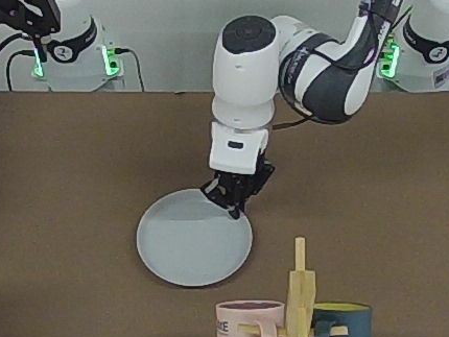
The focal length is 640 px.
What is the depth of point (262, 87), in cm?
83.1
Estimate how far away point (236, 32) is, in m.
0.809
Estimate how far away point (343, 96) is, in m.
0.835
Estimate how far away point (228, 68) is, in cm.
81.4
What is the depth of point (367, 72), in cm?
85.0
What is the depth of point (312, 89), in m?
0.842
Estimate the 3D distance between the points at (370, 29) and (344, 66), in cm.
5.7
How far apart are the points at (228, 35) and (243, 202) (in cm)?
32.1
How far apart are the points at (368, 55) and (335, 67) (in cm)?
4.8
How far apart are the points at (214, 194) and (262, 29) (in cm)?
28.0
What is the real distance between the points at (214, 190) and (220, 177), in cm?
2.7
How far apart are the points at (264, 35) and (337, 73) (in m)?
0.106
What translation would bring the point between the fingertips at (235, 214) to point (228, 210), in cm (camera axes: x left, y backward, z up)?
1.1, 1.9, 0.7
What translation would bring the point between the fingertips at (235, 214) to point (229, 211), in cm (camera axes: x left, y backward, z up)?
0.9, 2.4, 0.5
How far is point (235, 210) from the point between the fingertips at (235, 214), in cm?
2.8
